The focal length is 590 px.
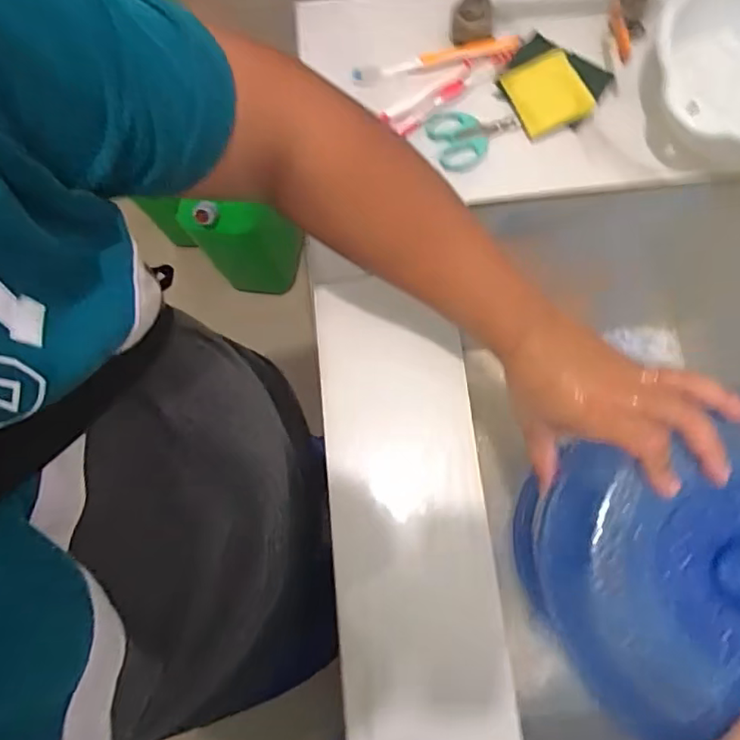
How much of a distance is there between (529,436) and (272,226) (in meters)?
0.90

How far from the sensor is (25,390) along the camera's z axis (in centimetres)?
24.2

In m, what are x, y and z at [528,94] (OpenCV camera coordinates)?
(0.160, -0.279, 0.560)

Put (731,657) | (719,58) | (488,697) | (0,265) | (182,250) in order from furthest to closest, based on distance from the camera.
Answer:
1. (182,250)
2. (719,58)
3. (488,697)
4. (731,657)
5. (0,265)

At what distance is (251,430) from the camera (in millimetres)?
411

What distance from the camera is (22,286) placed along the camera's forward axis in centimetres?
24.9

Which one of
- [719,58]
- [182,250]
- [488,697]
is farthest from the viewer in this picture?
[182,250]

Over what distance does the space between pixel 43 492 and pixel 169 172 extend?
158 millimetres

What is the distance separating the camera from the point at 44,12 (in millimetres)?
228

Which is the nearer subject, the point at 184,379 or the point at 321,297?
the point at 184,379

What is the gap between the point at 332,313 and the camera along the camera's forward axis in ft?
1.77

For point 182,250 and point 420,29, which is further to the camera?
point 182,250

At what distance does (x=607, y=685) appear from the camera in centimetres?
40.8

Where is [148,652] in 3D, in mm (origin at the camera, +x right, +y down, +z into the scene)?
(-109, 139, 318)

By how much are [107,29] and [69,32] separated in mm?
17

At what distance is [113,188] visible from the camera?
28.2 centimetres

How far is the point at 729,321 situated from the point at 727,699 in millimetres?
347

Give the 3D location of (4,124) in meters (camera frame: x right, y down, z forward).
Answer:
(-0.135, -0.092, 0.224)

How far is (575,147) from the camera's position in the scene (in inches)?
21.87

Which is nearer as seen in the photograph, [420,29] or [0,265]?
[0,265]

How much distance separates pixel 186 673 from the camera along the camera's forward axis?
365 mm

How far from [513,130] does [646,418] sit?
1.066ft

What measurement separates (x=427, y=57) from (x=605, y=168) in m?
0.21
